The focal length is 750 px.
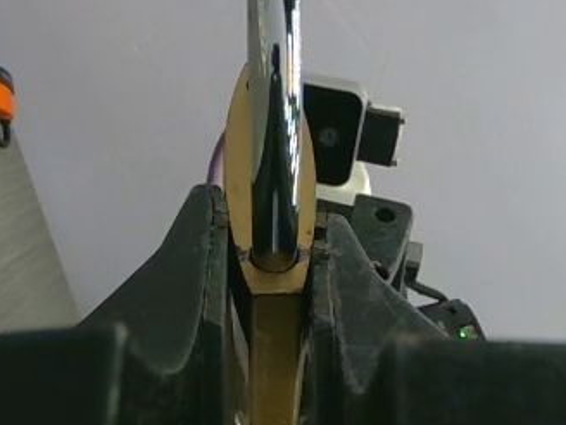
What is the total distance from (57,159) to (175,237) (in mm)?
682

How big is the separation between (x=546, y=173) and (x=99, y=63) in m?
0.47

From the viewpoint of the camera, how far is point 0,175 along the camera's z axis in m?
0.66

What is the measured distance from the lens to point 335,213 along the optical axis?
289mm

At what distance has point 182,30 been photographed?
74.6 centimetres

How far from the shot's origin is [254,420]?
11.8cm

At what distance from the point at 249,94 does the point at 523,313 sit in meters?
0.74

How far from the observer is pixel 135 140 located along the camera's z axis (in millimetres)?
765

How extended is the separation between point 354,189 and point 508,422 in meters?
0.28

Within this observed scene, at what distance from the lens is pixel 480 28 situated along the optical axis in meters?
0.74

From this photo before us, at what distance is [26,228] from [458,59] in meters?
0.45

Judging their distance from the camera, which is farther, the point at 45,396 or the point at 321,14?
the point at 321,14

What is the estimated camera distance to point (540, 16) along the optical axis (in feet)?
2.44

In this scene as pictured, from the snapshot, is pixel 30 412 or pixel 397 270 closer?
pixel 30 412

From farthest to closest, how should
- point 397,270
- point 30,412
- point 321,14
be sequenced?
point 321,14, point 397,270, point 30,412

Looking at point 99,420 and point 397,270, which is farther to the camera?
point 397,270

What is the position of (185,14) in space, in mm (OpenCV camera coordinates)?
(-99, -201, 744)

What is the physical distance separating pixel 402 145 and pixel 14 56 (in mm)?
407

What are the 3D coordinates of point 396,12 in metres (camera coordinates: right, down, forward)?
(0.116, -0.204, 0.743)

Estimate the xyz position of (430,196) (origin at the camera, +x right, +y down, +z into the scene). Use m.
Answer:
(0.153, -0.018, 0.773)

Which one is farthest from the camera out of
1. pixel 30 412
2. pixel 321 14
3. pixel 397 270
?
pixel 321 14

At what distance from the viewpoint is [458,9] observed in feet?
2.44

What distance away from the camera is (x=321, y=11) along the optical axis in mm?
743
